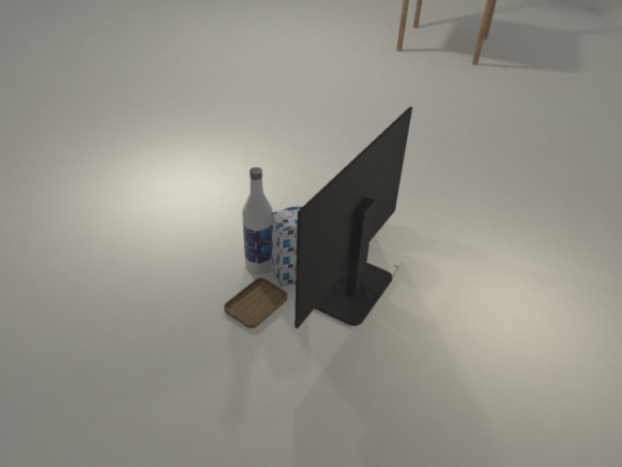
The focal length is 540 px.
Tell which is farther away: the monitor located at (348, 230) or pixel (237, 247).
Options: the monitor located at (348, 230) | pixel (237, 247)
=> pixel (237, 247)
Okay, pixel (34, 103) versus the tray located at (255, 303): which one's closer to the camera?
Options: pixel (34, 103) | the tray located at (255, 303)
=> the tray located at (255, 303)
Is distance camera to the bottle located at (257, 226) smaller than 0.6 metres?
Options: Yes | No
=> No
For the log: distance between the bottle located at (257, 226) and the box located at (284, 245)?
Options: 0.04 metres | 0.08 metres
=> 0.08 metres
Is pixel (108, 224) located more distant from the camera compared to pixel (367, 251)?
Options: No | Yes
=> Yes
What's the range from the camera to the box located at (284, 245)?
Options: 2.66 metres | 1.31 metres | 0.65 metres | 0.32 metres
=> 1.31 metres
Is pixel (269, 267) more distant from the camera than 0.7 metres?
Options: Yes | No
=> Yes
